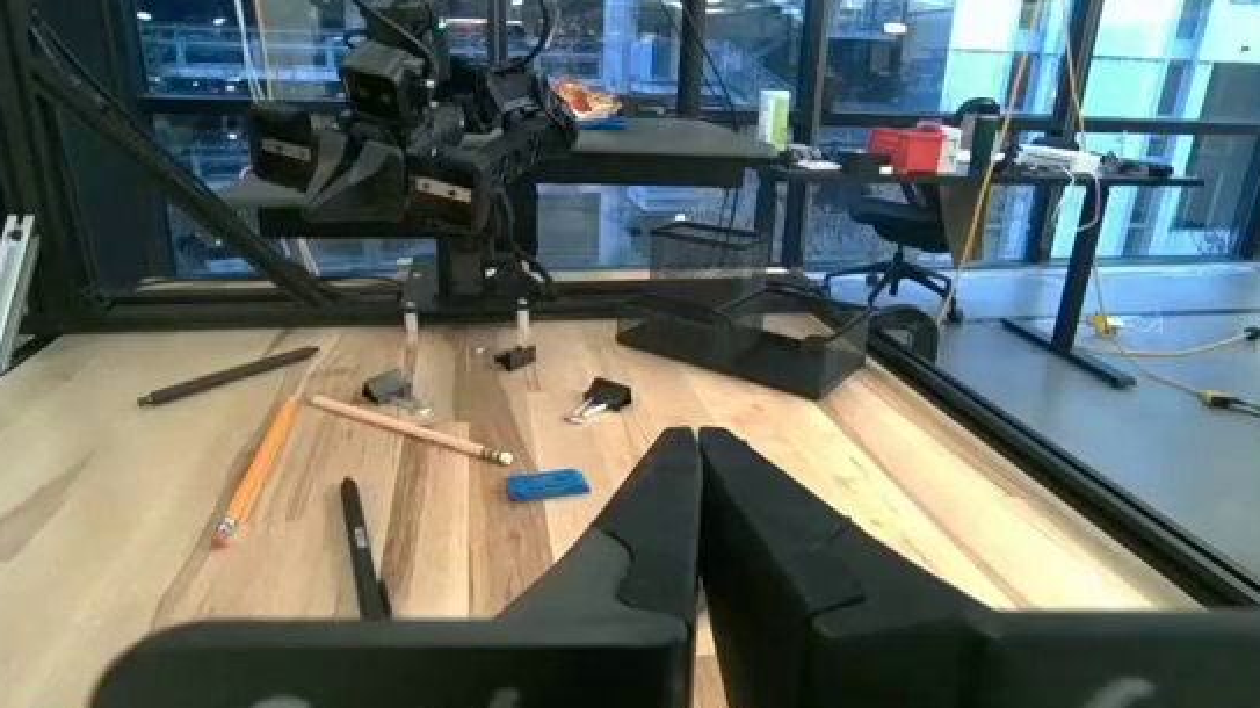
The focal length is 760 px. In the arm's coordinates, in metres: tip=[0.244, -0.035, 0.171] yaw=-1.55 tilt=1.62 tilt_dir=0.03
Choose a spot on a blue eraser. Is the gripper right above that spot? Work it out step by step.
Blue eraser: pixel (560, 483)
Going straight down, the gripper lands: below the image
Error right in the image: about -0.053 m
Error up in the image: about 0.309 m
Image right, in the arm's axes = (cos(yaw), sin(yaw)) = (cos(-1.55), sin(-1.55)) = (0.021, -1.000)
Image up, in the arm's axes = (-sin(yaw), cos(yaw)) = (1.000, 0.021)
Move = error right * image right + error up * image up = -0.053 * (0.021, -1.000) + 0.309 * (1.000, 0.021) = (0.308, 0.059) m
Goal = tip + move = (0.244, -0.035) + (0.308, 0.059) = (0.552, 0.024) m
Distance to move = sqrt(0.308^2 + 0.059^2) = 0.314 m
Lined up (within 0.02 m)? 0.314 >= 0.02, so no
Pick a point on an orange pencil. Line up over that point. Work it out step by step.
Orange pencil: pixel (256, 474)
Going straight down, the gripper lands: below the image
Error right in the image: about -0.239 m
Error up in the image: about 0.308 m
Image right, in the arm's axes = (cos(yaw), sin(yaw)) = (cos(-1.55), sin(-1.55)) = (0.021, -1.000)
Image up, in the arm's axes = (-sin(yaw), cos(yaw)) = (1.000, 0.021)
Move = error right * image right + error up * image up = -0.239 * (0.021, -1.000) + 0.308 * (1.000, 0.021) = (0.303, 0.245) m
Goal = tip + move = (0.244, -0.035) + (0.303, 0.245) = (0.547, 0.210) m
Distance to move = sqrt(0.303^2 + 0.245^2) = 0.390 m
Lined up before the move (within 0.02 m)? 0.390 >= 0.02, so no
